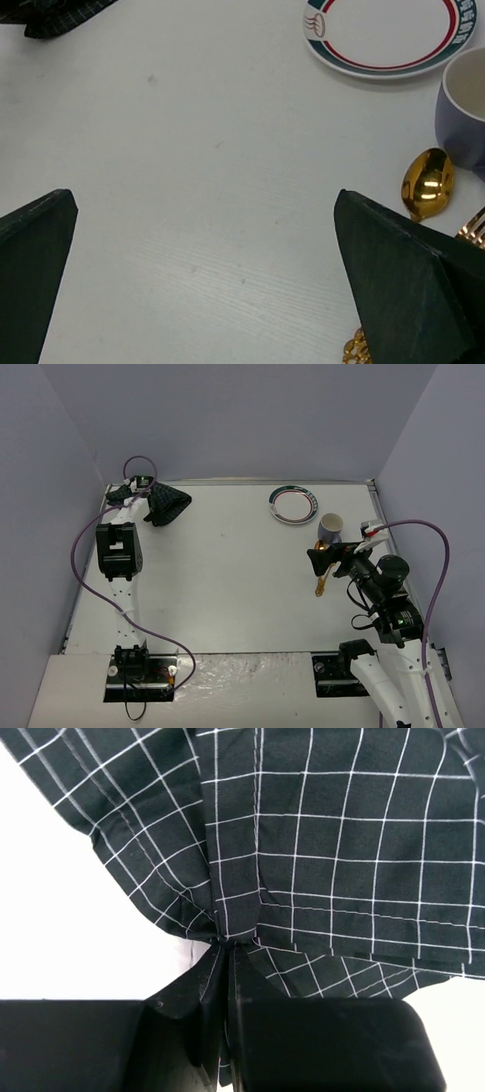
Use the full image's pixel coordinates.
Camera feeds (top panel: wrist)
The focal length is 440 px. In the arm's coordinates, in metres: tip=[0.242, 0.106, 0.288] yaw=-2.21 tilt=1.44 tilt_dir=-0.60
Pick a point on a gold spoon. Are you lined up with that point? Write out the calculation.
Gold spoon: pixel (428, 182)
Where the gripper would land if lowered vertically: (293, 332)
Gap right in the picture ~ 0.138 m
Gap up in the picture ~ 0.119 m
Picture right, in the arm's axes = (cos(yaw), sin(yaw)) = (cos(-2.21), sin(-2.21)) = (-0.597, -0.803)
Picture up, in the arm's axes = (-sin(yaw), cos(yaw)) = (0.803, -0.597)
Move = gap right * picture right + gap up * picture up = 0.138 * (-0.597, -0.803) + 0.119 * (0.803, -0.597) = (0.013, -0.182) m
Goal = tip + move = (0.242, 0.106) + (0.013, -0.182) = (0.255, -0.076) m
Distance to move = sqrt(0.013**2 + (-0.182)**2) = 0.182 m
Lined up (within 0.02 m)? 0.182 >= 0.02, so no
